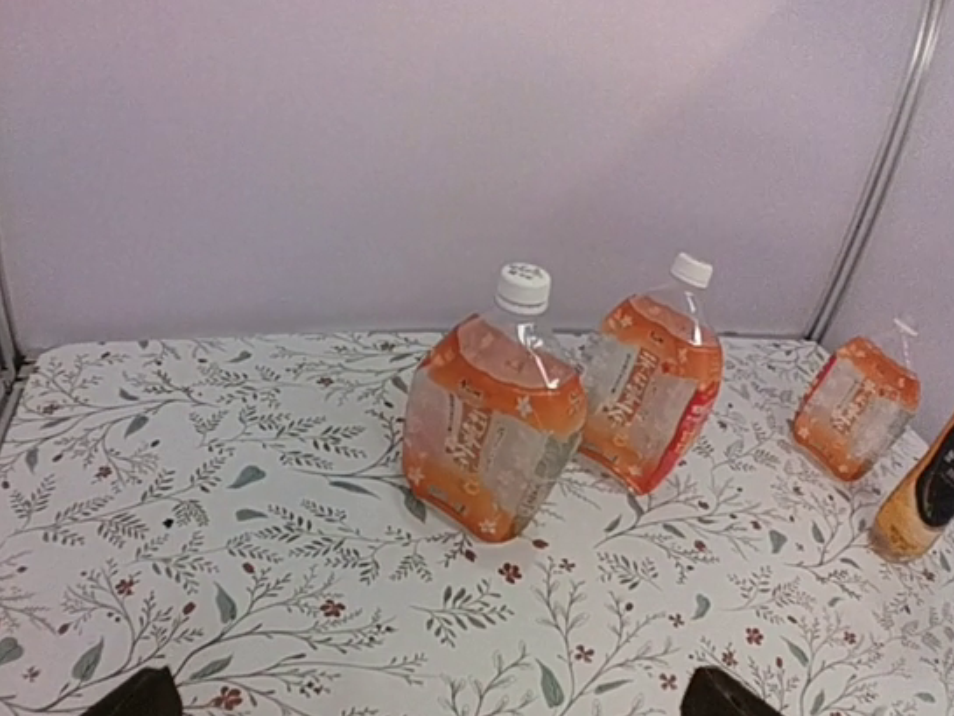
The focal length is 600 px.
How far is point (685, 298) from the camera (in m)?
0.422
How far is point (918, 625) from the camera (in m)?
0.395
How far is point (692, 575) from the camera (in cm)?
42.6
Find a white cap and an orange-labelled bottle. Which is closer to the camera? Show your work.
White cap: at (526, 284), depth ≈ 32.6 cm
Orange-labelled bottle: at (860, 405), depth ≈ 52.6 cm
Depths: 32.6 < 52.6
Closer to the camera: white cap
